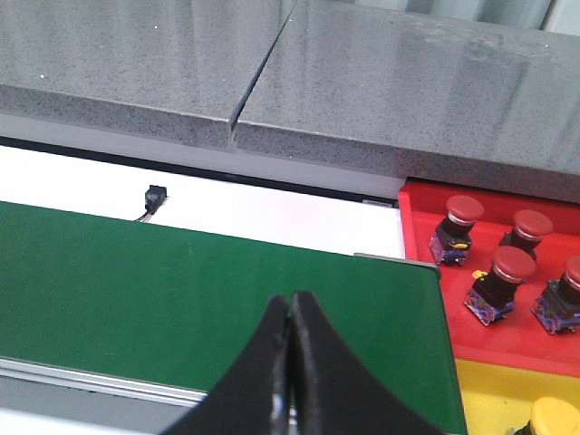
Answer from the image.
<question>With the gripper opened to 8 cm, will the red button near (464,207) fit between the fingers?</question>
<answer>yes</answer>
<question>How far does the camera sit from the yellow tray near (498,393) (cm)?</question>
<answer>approx. 38.2 cm</answer>
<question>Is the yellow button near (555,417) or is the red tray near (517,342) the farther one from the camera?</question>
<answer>the red tray</answer>
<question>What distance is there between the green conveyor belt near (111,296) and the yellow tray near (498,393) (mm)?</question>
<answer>approx. 329 mm</answer>
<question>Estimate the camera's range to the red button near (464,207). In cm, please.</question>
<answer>approx. 46.2 cm</answer>
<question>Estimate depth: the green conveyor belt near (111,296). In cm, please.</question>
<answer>approx. 34.4 cm</answer>
